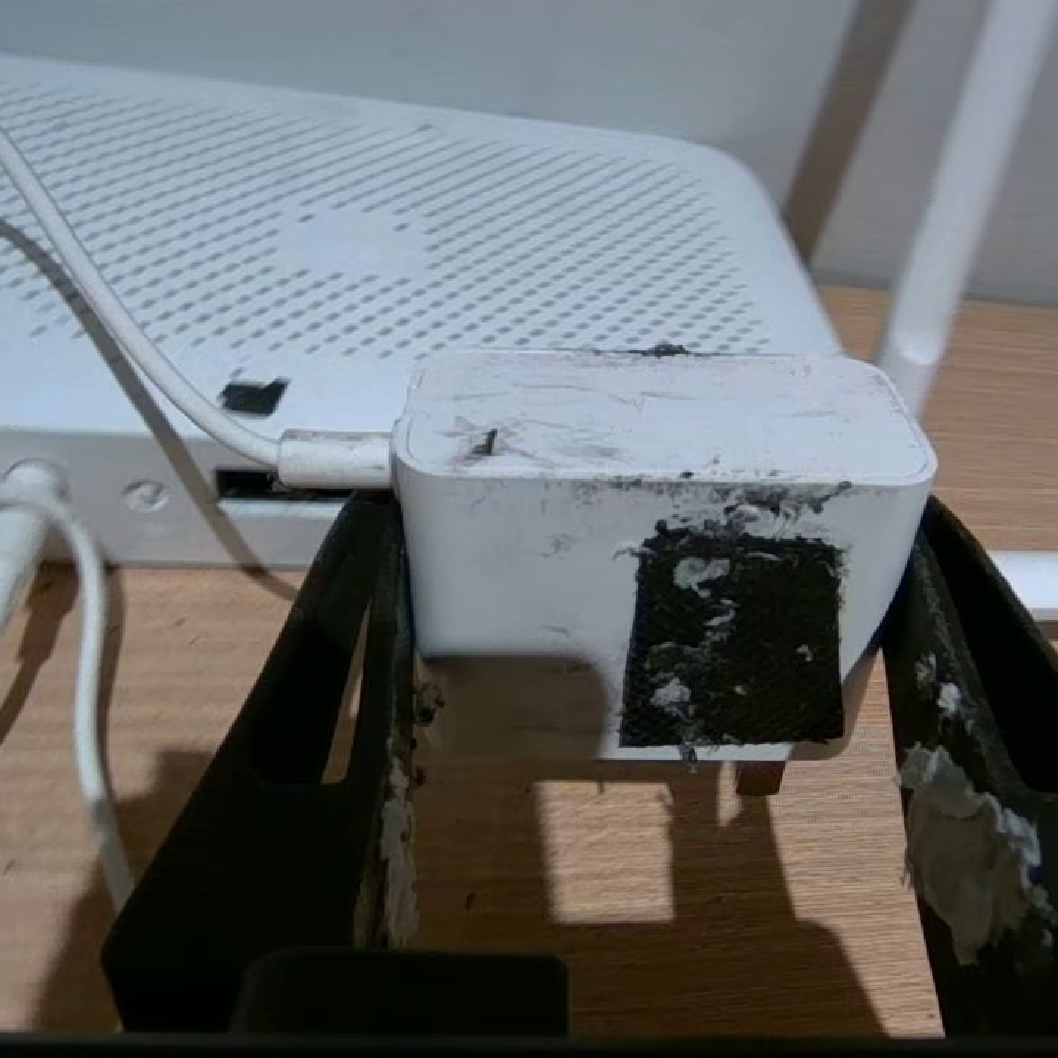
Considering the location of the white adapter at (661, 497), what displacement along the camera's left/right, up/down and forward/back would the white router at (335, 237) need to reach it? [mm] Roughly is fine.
Right by 54 mm, down by 54 mm and back by 85 mm.
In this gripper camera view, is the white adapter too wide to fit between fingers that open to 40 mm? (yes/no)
Yes.
